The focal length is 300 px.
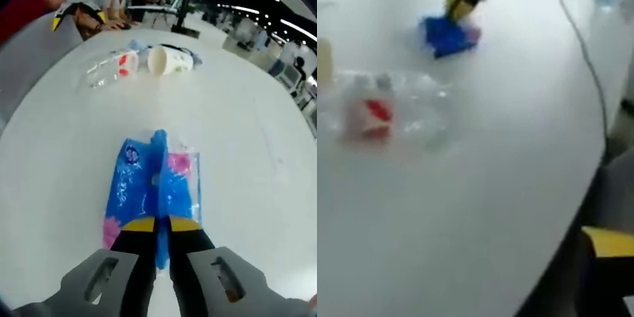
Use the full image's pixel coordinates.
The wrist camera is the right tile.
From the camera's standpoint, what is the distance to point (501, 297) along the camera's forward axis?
0.703 ft

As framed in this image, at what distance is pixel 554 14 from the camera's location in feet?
2.773

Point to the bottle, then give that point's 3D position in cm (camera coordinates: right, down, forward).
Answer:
(384,111), at (-8.3, -4.2, 26.7)

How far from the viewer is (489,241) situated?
247mm

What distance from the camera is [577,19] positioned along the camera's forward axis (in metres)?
0.902

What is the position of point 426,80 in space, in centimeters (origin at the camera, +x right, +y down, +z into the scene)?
(-4.9, -7.8, 29.4)

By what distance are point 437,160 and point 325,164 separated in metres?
0.107

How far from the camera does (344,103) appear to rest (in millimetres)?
252

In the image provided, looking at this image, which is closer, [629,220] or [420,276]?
[420,276]

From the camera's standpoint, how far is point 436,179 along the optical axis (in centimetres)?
27.7

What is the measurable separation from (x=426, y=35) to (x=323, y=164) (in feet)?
0.940

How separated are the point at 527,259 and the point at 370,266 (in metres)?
0.125

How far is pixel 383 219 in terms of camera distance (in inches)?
9.12

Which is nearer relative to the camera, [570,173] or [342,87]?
[342,87]

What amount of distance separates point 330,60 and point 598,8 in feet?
4.417

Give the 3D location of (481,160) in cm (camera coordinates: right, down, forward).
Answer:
(0.7, 0.2, 31.1)

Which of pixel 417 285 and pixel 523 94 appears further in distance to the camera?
pixel 523 94

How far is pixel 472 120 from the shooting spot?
0.353 m

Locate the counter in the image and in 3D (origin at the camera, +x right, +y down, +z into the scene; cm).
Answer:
(370, 229), at (-7.8, 5.7, 22.1)
